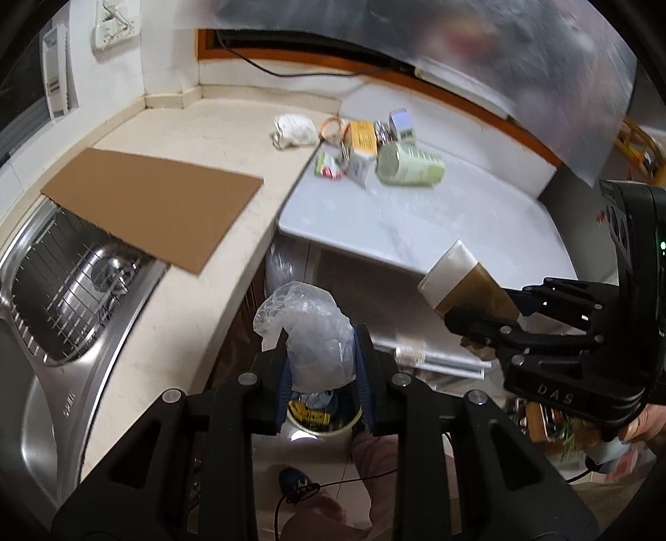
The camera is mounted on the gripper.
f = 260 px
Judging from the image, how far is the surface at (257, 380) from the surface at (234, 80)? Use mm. 731
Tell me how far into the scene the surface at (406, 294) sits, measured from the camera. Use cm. 40.0
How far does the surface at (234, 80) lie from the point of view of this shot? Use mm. 523
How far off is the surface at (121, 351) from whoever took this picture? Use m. 0.188
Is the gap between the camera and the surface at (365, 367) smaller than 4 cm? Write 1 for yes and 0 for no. 0
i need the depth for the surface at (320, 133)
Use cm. 45.1
